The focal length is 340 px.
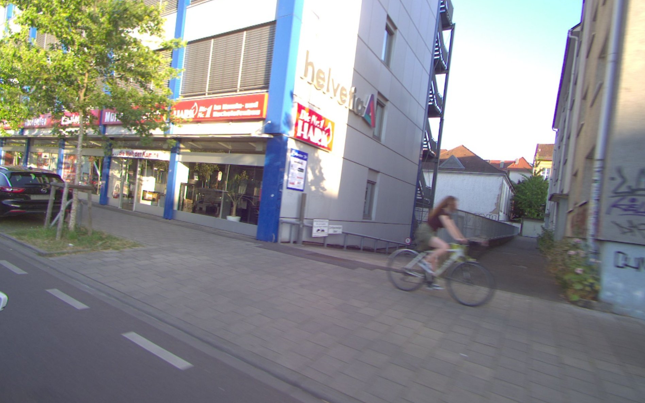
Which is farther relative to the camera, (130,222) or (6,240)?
(130,222)

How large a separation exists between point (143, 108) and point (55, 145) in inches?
757

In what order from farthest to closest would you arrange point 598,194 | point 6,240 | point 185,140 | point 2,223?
point 185,140 > point 2,223 > point 6,240 > point 598,194

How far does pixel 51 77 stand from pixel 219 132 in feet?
16.0

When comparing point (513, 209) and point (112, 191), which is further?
point (513, 209)

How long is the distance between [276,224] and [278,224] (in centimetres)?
8

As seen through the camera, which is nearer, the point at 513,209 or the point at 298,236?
the point at 298,236

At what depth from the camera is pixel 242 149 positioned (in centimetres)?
1313

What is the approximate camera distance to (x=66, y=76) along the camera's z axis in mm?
6973

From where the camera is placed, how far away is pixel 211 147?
45.4 ft

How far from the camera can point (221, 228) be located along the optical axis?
451 inches

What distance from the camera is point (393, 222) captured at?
18.0 m

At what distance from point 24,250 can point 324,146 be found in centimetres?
809

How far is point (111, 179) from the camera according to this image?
15.8m

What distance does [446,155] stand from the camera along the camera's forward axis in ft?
187

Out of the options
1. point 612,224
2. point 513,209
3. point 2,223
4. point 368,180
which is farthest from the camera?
point 513,209

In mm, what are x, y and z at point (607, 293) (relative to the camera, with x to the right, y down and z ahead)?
(5004, 1555, 5865)

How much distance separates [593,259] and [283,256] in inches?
250

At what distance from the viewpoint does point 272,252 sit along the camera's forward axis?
8.40 metres

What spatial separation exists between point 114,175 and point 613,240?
1801cm

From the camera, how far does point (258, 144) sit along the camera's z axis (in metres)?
10.7

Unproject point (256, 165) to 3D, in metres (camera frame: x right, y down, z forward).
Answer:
(-2.11, -1.09, 10.69)

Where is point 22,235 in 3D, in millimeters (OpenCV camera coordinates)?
(-6696, 739, 7489)
